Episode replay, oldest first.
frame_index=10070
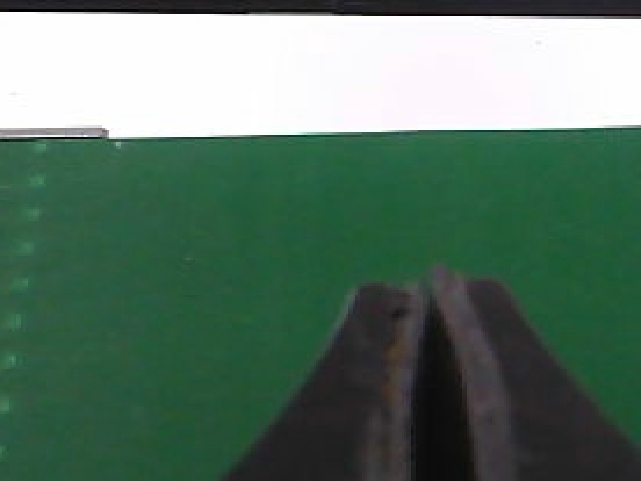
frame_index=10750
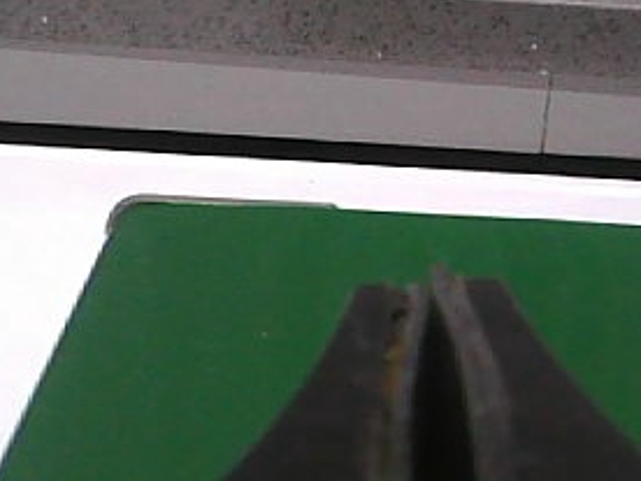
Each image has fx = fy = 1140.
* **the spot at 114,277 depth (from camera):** 37 centimetres
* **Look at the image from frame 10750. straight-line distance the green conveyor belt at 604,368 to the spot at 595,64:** 27 centimetres
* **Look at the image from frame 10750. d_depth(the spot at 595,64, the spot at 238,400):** 25 centimetres
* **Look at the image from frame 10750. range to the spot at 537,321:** 36 centimetres
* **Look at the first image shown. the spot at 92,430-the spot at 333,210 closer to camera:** The spot at 92,430
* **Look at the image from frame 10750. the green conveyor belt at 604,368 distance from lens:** 34 centimetres
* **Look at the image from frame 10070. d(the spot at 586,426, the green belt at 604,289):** 29 centimetres
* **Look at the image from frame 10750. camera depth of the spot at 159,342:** 34 centimetres
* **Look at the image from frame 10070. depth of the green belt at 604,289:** 37 centimetres
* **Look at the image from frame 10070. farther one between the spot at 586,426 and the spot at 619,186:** The spot at 619,186
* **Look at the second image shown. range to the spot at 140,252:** 39 centimetres
